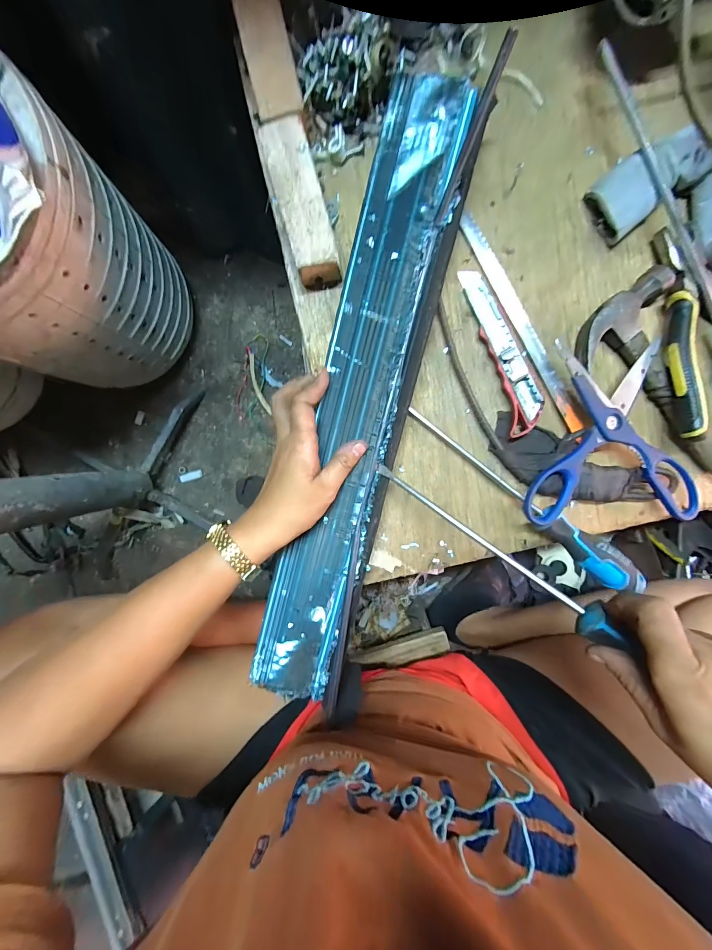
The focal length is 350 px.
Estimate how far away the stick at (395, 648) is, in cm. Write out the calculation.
Edges: (353, 662), (448, 638)
Actual span across the line of sight ≈ 15.2 cm
Span in the image = √((448 − 353)² + (662 − 638)²) = 98 px
Depth = focal length × actual span ÷ span in the image = 350 × 15.2 ÷ 98 = 54.3 cm
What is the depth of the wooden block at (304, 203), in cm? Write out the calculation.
Edges: (276, 119), (324, 288)
Actual span across the line of sight ≈ 15.7 cm
Span in the image = √((324 − 276)² + (288 − 119)²) = 176 px
Depth = focal length × actual span ÷ span in the image = 350 × 15.7 ÷ 176 = 31.2 cm
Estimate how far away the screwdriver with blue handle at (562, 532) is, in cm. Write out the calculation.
Edges: (409, 413), (644, 589)
Actual span across the line of sight ≈ 28.4 cm
Span in the image = √((644 − 409)² + (589 − 413)²) = 294 px
Depth = focal length × actual span ÷ span in the image = 350 × 28.4 ÷ 294 = 33.8 cm
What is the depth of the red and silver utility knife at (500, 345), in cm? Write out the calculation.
Edges: (474, 271), (528, 433)
Actual span across the line of sight ≈ 15.9 cm
Span in the image = √((528 − 474)² + (433 − 271)²) = 171 px
Depth = focal length × actual span ÷ span in the image = 350 × 15.9 ÷ 171 = 32.5 cm
